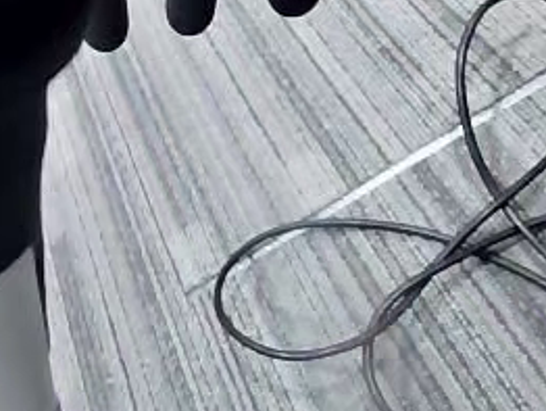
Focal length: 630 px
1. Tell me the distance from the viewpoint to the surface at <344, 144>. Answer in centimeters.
49.4 centimeters
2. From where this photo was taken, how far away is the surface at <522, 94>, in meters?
0.452 meters
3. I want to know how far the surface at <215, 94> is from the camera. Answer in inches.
22.2 inches
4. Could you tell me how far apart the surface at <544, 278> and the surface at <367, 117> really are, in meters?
0.159 meters
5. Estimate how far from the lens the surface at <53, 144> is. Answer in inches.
25.2 inches
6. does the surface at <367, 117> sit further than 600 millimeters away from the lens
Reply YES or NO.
NO
